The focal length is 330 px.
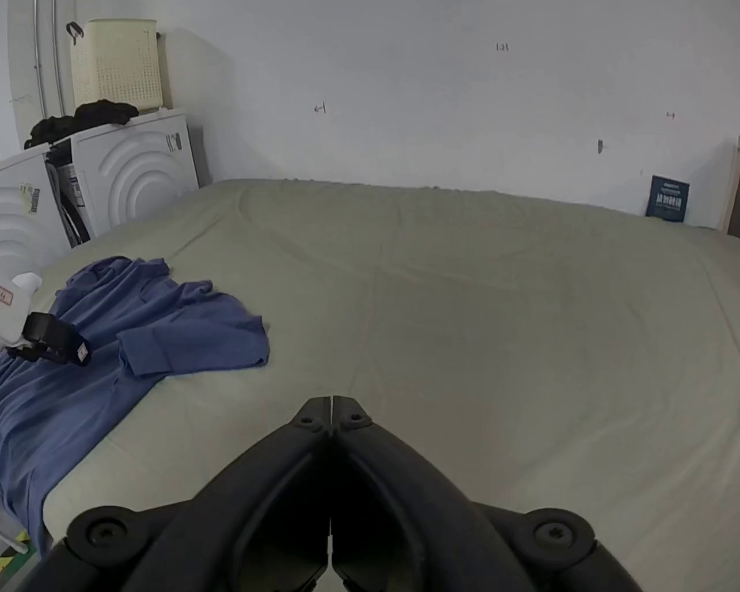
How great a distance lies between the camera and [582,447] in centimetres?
25.9

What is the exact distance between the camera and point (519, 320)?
1.381 ft

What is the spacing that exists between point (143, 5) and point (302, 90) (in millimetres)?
1159

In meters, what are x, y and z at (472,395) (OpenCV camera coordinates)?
(0.108, 0.105, 0.327)

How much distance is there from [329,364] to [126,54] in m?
1.553

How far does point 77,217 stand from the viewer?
0.793 metres

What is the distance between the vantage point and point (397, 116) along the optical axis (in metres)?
0.997

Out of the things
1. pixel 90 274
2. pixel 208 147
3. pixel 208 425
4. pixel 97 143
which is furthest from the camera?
pixel 208 147

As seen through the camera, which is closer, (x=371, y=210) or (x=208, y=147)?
(x=371, y=210)

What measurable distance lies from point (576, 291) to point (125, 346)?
2.145 ft

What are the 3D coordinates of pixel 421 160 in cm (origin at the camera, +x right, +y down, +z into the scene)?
(18.4, -45.9, 105.4)

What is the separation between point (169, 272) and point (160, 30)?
1.466m

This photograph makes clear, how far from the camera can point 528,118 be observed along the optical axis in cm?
86.4

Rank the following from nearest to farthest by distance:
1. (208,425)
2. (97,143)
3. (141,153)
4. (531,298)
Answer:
(208,425) → (531,298) → (97,143) → (141,153)

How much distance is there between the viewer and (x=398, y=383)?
34.5cm

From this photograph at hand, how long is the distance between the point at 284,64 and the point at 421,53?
521 millimetres

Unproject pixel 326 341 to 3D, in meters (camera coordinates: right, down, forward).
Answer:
(-0.053, 0.057, 0.400)

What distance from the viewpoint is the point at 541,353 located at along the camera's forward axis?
1.203ft

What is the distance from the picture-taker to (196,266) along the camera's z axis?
0.568 meters

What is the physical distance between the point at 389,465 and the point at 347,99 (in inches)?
46.84

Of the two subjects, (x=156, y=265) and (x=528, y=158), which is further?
(x=528, y=158)

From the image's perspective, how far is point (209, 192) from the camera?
102.9 cm

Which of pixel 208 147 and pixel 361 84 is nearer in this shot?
pixel 361 84
